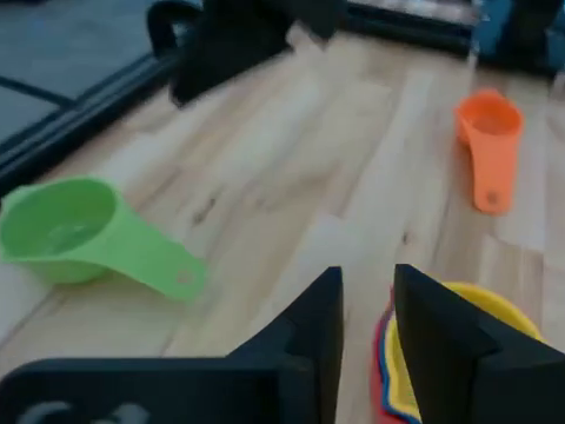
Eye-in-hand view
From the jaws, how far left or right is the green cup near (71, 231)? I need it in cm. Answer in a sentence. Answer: To be in line with the green cup near (71, 231), the fingertips should slide 20.0 cm to the left.
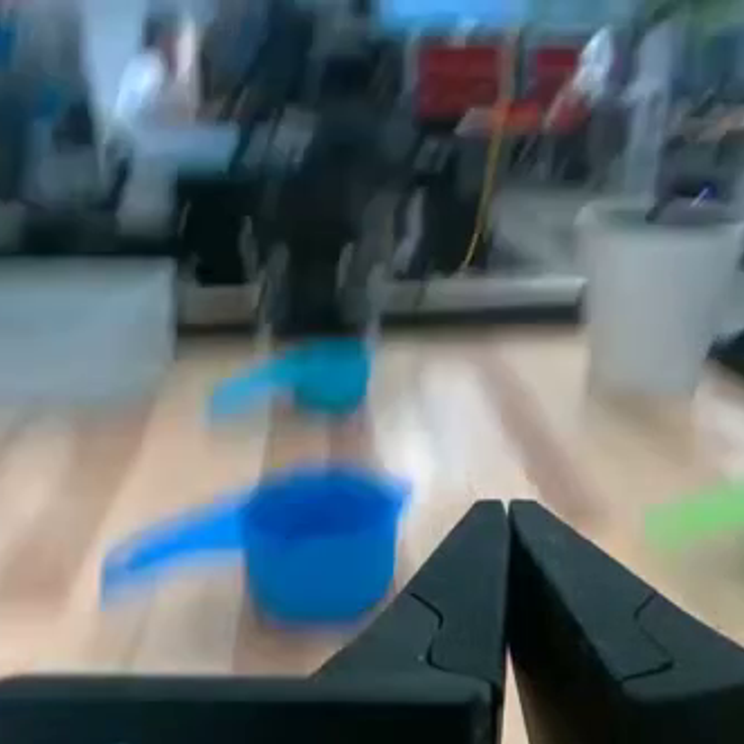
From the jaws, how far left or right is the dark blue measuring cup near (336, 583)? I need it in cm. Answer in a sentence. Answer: To be in line with the dark blue measuring cup near (336, 583), the fingertips should slide 5.9 cm to the left.
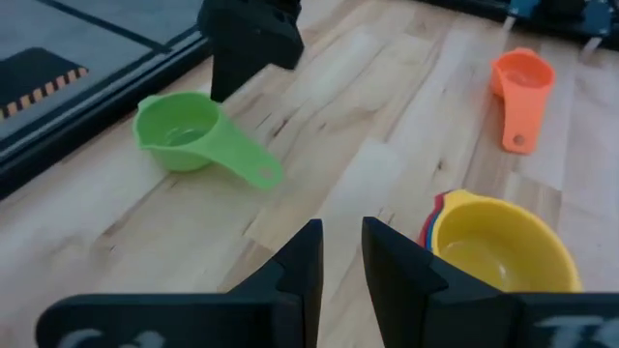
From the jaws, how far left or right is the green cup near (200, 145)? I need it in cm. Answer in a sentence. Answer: To be in line with the green cup near (200, 145), the fingertips should slide 9.9 cm to the left.
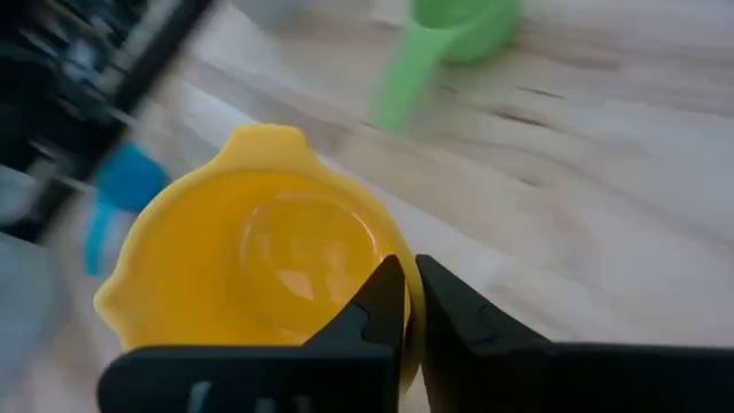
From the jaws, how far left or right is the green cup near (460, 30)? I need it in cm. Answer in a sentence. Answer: To be in line with the green cup near (460, 30), the fingertips should slide 4.3 cm to the right.
